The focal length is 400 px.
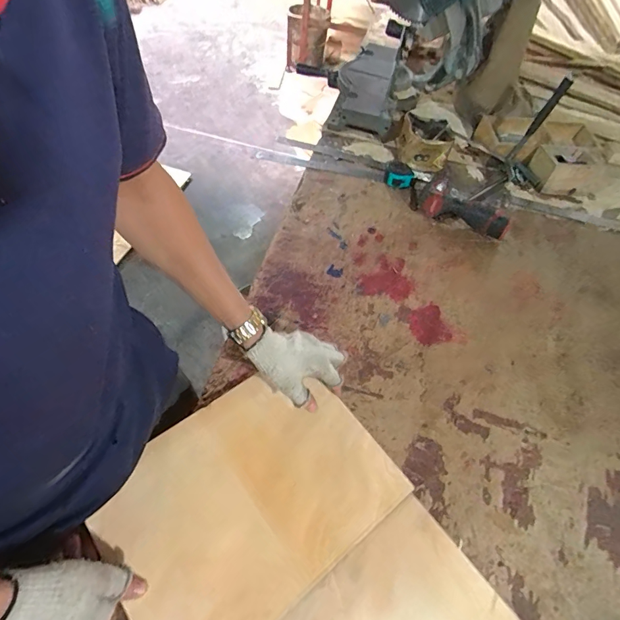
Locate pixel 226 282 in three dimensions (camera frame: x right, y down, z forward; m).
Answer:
(-0.104, -0.035, 0.500)

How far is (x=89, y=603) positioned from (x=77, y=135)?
42.5 centimetres

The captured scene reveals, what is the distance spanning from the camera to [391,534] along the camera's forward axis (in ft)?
1.614

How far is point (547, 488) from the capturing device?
1.799 ft

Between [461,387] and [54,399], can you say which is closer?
[54,399]

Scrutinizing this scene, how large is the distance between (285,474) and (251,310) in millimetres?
218

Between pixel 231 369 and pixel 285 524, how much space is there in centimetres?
23.5

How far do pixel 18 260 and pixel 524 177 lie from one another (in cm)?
99.0

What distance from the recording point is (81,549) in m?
0.455

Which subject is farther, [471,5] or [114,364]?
[471,5]

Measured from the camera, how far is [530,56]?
1.183 meters

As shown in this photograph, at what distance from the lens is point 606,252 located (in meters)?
0.805

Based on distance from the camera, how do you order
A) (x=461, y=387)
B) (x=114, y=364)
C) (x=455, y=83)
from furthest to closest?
(x=455, y=83) → (x=461, y=387) → (x=114, y=364)

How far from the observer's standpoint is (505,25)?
3.453 ft

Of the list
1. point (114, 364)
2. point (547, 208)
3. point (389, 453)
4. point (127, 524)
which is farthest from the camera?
point (547, 208)

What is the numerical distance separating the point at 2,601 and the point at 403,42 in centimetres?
148.5

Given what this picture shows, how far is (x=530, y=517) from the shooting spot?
20.69 inches

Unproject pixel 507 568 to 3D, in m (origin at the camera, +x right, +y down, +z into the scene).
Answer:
(0.239, 0.314, 0.488)

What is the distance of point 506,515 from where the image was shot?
0.525m

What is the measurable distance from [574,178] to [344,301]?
0.624m

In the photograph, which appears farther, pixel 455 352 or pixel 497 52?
pixel 497 52

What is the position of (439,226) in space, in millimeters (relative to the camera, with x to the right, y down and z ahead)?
(279, -180, 862)

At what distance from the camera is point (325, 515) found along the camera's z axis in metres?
0.499
